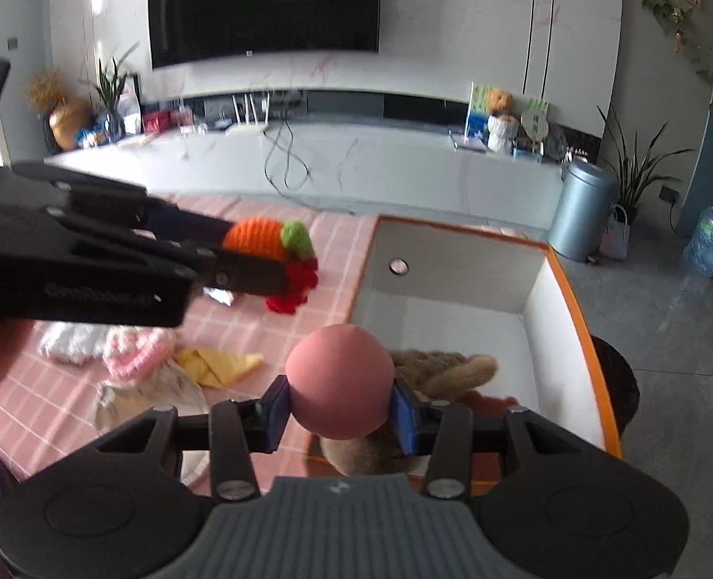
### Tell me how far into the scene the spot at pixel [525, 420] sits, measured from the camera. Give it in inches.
It's about 3.2 in away.

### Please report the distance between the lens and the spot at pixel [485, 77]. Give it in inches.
I'd say 55.2 in.

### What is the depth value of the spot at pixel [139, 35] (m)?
The camera is 1.388 m from the spot at pixel [139, 35].

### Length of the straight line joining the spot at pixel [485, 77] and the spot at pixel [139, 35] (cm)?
Roughly 190.5 cm in a straight line.

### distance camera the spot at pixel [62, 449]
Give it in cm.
Estimated at 25.7 cm.

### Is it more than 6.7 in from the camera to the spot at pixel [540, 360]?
yes

